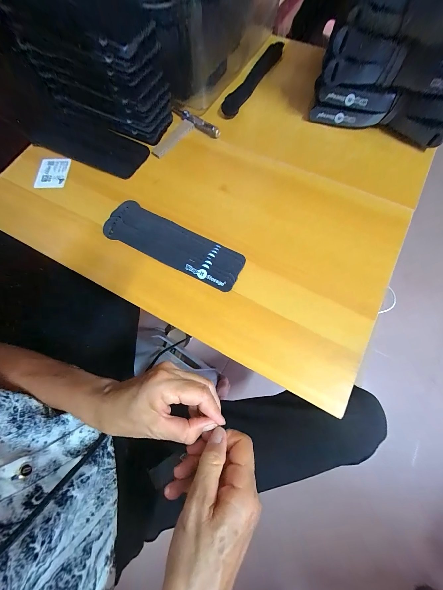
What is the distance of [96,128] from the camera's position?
0.386 m

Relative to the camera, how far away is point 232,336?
27.0 centimetres

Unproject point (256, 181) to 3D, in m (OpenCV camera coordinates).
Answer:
(0.053, -0.170, 0.329)

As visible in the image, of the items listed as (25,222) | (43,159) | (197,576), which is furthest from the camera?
(43,159)

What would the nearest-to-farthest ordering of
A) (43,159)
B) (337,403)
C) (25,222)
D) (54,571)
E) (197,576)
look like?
(197,576), (54,571), (337,403), (25,222), (43,159)

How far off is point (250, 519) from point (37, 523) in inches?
6.25

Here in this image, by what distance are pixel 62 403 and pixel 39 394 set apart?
0.028 meters

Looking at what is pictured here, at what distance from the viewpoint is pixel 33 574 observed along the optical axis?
5.84 inches

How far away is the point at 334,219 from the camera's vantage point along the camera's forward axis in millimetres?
332

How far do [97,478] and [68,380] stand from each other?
0.106m

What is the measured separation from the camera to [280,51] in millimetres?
448

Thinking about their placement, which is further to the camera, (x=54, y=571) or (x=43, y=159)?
(x=43, y=159)

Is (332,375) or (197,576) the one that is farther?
(332,375)

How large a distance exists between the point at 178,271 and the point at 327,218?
23.7 centimetres

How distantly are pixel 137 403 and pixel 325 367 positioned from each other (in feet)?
0.673

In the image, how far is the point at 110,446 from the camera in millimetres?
259

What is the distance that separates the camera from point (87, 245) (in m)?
0.318

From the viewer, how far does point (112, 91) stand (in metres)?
0.329

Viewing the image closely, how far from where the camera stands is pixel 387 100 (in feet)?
1.055

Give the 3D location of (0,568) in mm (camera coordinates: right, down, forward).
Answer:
(-138, 172, 138)

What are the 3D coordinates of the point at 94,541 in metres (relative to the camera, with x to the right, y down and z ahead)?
(-0.113, 0.219, 0.195)

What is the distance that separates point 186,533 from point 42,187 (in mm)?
471

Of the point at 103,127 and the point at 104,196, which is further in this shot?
the point at 103,127
